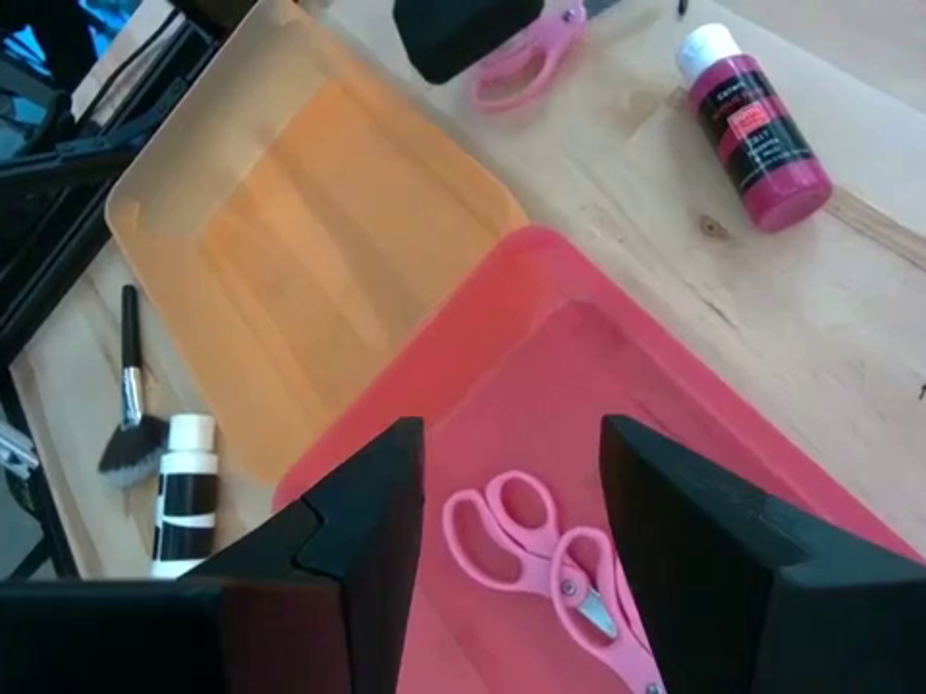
> Tell me the up/down offset of the pink paint bottle relative to the end effector's line of sight in the wrist image. Give it in m. No need to be exact. Positive means up.
0.03
> Is the pink tray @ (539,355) left or right of the robot hand?
right
> How much reach is still needed along the approach axis to get level with the pink tray? Give it in m. No need to be exact.
0.20
> Which way, and how far, should the hand shift sideways to be centered on the pink paint bottle? Give it in m. No need to be exact. Positive means right.
0.12
> which way to nudge the arm for the thin brush, left or right
left
> What distance along the pointing axis separates the jaws from the thin brush? Give it in m. No need to be exact.
0.28
